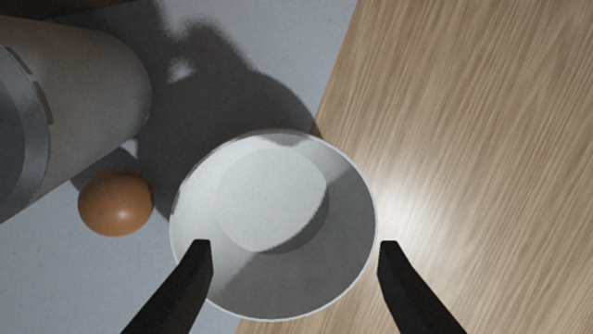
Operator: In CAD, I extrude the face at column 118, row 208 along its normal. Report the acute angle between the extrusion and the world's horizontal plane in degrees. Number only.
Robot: 67
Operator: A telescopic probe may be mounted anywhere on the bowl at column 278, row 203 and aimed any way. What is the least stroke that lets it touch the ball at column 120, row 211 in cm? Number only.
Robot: 2.0
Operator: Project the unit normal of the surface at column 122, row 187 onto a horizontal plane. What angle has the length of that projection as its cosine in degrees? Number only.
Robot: 39
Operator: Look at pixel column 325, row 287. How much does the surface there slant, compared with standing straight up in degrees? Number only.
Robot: 12
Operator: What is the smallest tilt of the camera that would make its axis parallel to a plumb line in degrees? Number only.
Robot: 17
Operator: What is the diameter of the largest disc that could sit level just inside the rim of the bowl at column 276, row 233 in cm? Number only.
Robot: 10.7
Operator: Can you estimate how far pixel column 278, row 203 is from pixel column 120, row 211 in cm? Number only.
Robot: 9.0
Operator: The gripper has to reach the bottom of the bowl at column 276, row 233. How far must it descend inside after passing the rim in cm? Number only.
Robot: 4.2
